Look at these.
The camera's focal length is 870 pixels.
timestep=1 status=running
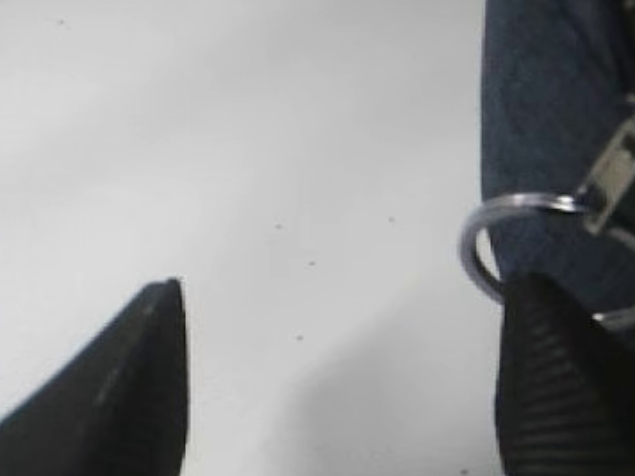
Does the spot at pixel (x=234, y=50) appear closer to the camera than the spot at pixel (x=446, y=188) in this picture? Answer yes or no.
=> no
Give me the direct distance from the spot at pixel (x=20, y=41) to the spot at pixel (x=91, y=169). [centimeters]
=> 6.1 centimetres
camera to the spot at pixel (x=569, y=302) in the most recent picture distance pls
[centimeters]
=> 10.8 centimetres
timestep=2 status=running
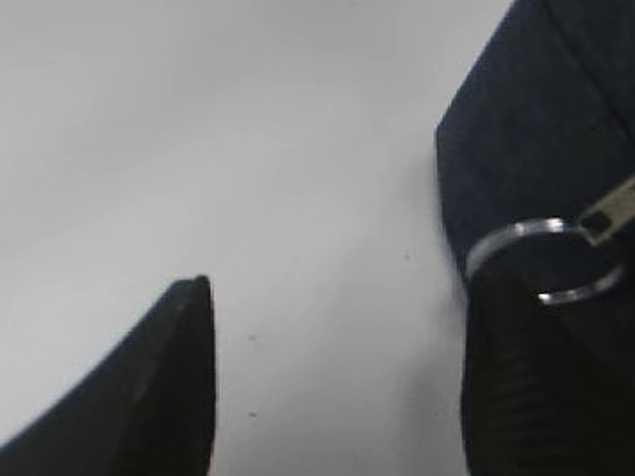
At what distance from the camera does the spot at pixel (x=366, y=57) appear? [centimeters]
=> 27.2 centimetres
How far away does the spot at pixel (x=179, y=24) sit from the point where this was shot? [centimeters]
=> 27.1 centimetres
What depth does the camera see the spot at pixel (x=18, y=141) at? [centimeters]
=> 24.3 centimetres
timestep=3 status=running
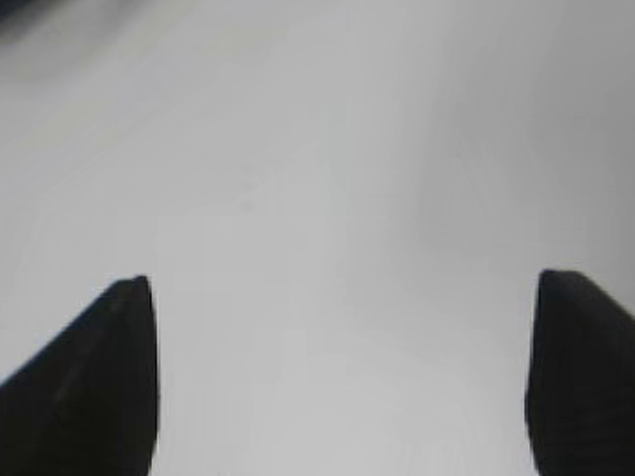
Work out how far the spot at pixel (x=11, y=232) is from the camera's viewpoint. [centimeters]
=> 40.1 centimetres
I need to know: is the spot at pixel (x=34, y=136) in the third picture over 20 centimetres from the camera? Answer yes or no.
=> yes
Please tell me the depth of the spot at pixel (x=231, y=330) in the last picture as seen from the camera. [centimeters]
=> 37.9 centimetres
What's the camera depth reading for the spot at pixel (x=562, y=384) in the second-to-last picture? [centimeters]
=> 9.0 centimetres
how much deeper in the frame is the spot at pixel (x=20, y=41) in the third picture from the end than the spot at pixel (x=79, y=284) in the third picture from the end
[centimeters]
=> 5.1 centimetres
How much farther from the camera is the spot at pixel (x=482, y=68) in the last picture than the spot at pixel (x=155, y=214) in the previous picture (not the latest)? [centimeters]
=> 13.8 centimetres
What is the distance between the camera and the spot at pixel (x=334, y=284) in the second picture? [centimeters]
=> 23.2 centimetres
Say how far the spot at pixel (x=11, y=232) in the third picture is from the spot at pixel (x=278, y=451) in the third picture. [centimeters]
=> 15.4 centimetres
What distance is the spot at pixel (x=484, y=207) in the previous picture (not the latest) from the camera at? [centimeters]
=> 18.8 centimetres
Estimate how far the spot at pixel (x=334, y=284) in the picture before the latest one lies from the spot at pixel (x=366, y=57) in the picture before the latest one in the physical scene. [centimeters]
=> 8.1 centimetres
